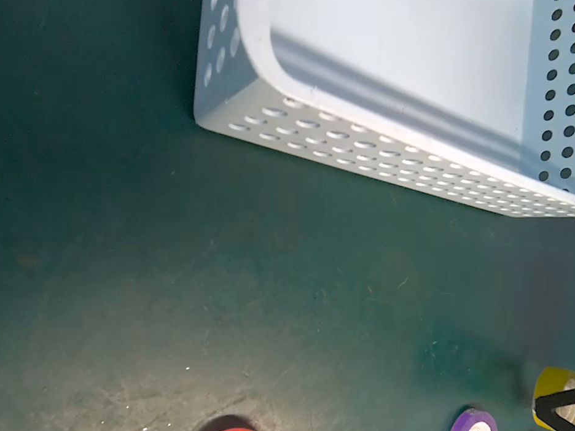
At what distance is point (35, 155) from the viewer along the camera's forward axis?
163mm

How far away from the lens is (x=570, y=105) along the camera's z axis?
30.7cm

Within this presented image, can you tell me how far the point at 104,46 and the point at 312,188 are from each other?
0.112 meters

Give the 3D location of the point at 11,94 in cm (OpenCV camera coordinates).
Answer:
(-10.0, -4.0, 16.0)

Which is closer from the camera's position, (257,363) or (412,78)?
(257,363)

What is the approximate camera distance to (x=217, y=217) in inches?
7.81

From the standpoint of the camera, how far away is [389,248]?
25.5cm

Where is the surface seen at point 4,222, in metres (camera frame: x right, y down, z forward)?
(-0.103, 0.003, 0.158)

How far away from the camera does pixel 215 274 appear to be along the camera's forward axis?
0.648 feet

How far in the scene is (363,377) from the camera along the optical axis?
24.3 cm

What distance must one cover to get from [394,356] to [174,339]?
14.3 cm

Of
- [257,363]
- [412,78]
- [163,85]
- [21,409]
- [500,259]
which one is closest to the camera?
[21,409]

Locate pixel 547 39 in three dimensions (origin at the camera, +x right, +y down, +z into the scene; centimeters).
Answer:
(20.5, -12.8, 32.1)

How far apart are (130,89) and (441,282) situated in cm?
22.0

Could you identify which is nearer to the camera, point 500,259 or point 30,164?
point 30,164

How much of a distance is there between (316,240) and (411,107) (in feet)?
0.343

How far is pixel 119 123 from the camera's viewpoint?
0.584ft

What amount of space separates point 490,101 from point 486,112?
1.0 cm

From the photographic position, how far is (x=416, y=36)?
0.264 metres

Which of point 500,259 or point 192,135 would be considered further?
point 500,259

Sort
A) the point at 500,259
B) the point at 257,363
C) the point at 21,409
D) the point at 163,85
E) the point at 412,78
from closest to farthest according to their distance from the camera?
the point at 21,409 → the point at 163,85 → the point at 257,363 → the point at 412,78 → the point at 500,259

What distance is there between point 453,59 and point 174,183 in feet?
0.679

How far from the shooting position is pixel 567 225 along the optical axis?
1.203ft
